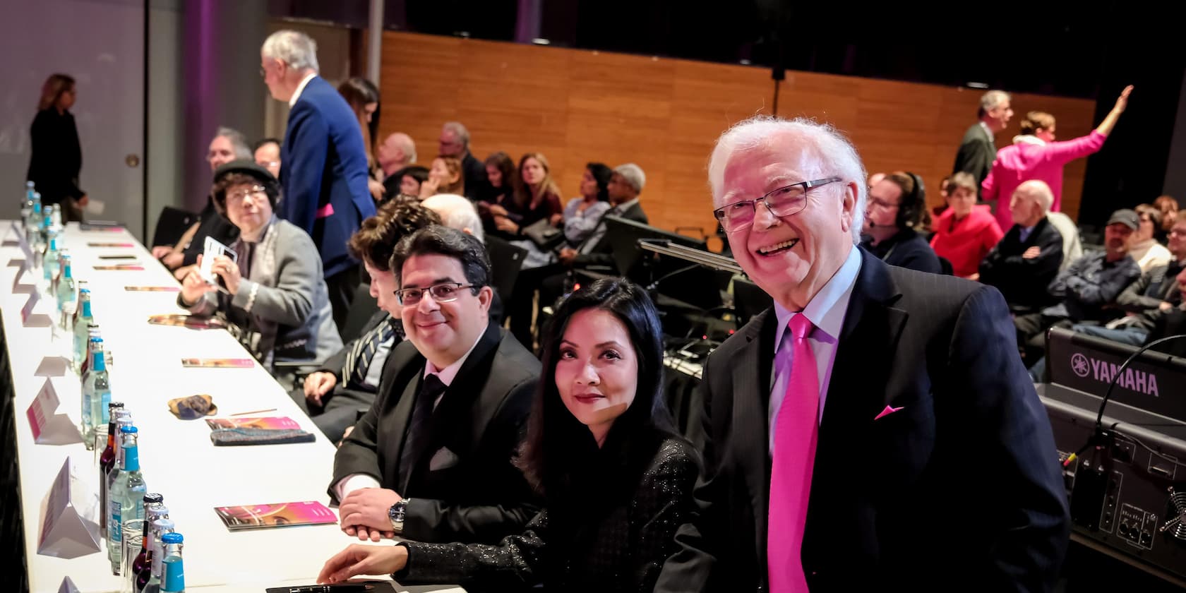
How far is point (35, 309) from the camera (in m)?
3.62
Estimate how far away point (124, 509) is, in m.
1.82
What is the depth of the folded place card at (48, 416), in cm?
243.8
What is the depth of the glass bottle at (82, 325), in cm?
302.3
